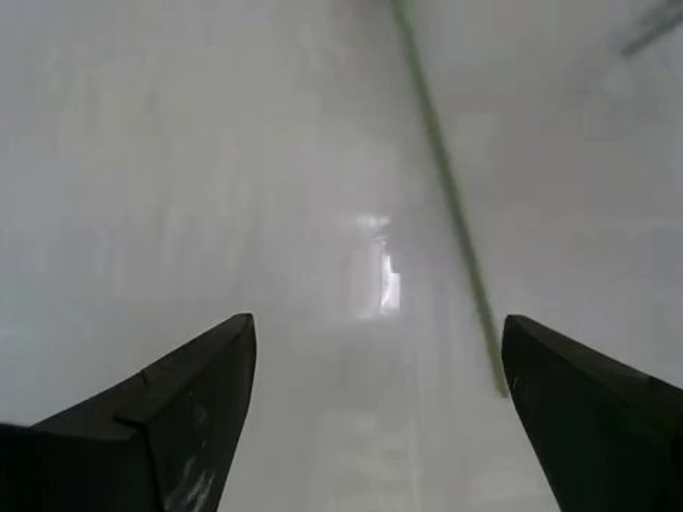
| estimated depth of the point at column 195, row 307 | 19.7 centimetres. |
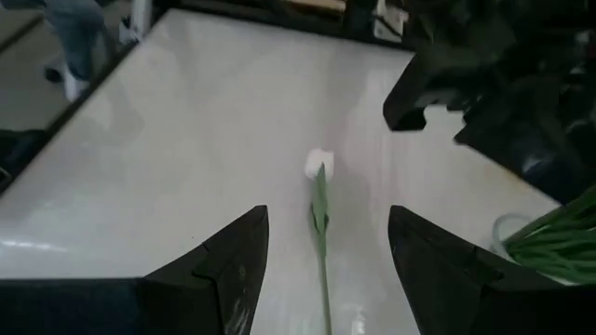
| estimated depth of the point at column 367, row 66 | 51.8 centimetres. |
